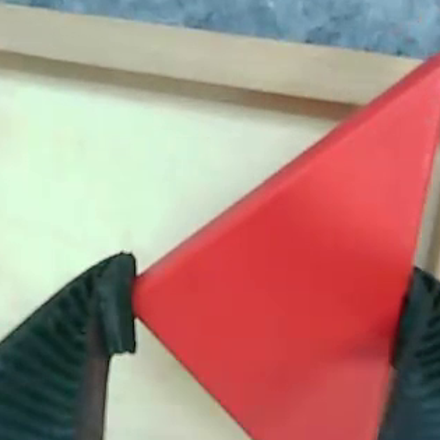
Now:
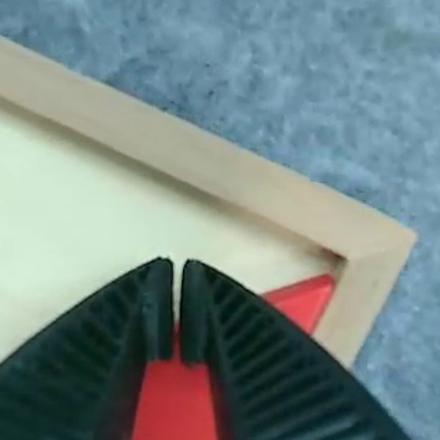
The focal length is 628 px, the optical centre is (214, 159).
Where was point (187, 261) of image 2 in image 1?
moved
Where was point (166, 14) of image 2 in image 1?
out of view
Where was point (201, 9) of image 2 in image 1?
out of view
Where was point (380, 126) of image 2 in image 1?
out of view
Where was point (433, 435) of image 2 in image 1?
out of view
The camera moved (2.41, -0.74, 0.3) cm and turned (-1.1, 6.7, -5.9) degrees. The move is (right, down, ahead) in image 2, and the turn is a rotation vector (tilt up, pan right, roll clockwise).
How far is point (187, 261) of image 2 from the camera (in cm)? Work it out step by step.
Same point in image 1: it moved, so can't triangulate
Depth by eye ≈ 12.2 cm
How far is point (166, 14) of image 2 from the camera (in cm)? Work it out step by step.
Same point in image 1: out of view, so can't triangulate
Depth by eye ≈ 12.2 cm
